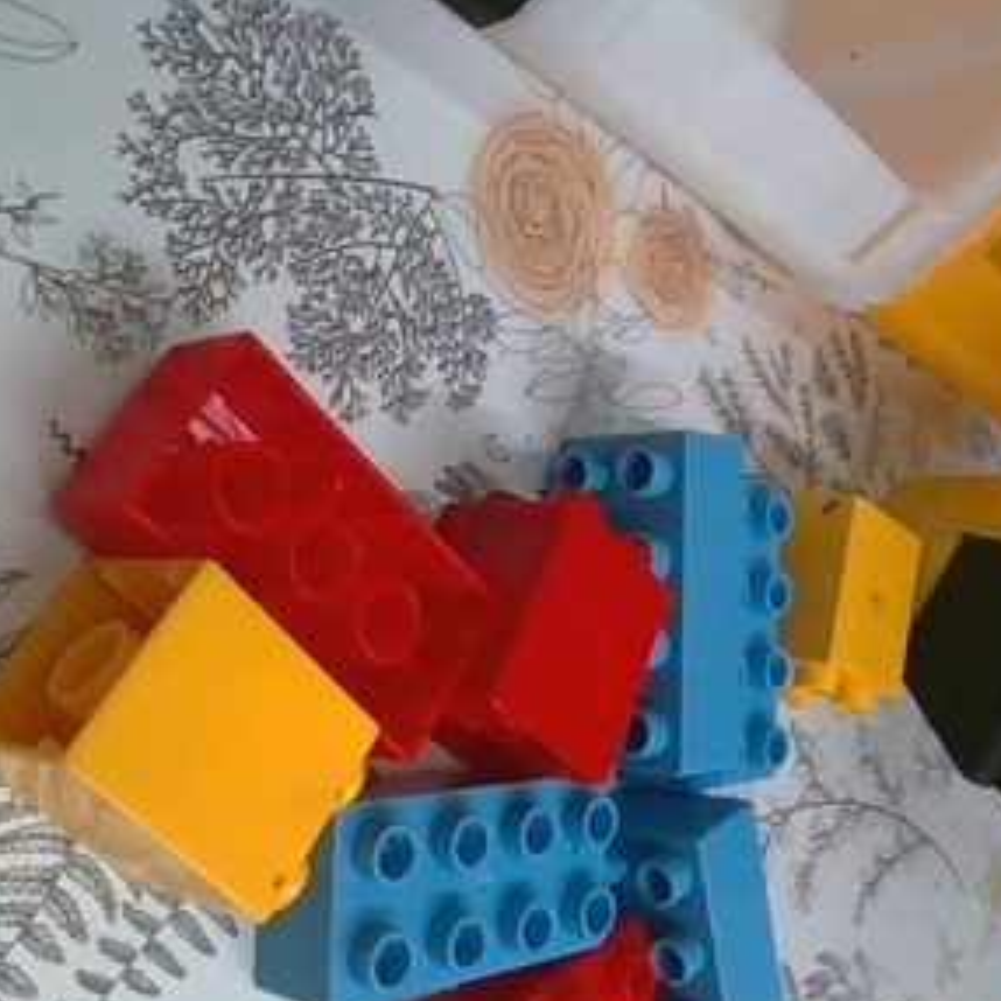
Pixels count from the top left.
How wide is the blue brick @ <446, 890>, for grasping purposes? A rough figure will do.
0.03 m
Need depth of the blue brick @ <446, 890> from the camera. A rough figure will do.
0.22 m
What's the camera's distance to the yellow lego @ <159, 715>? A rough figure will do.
0.17 m
